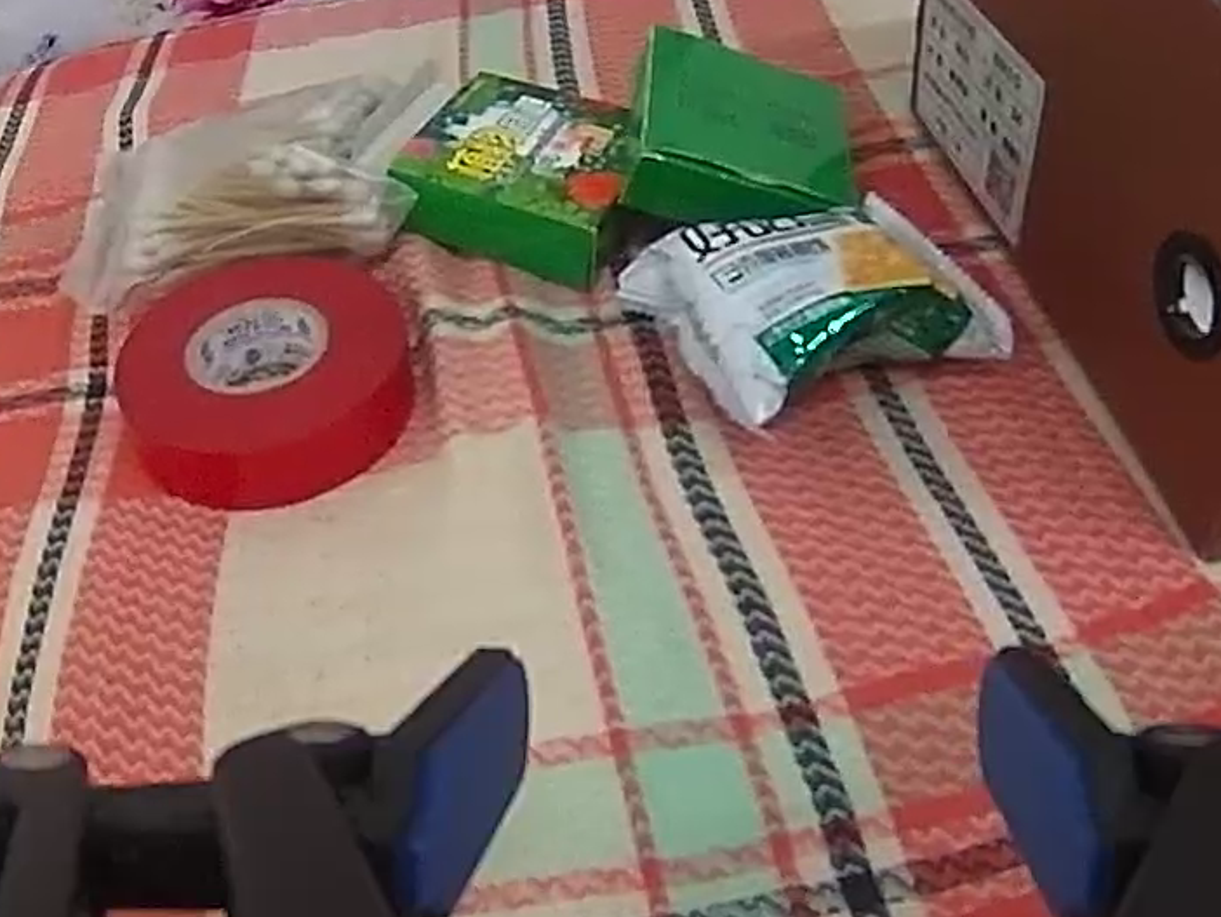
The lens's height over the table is 203 millimetres.
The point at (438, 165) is 22 millimetres above the table.
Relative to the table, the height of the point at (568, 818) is 0 millimetres.
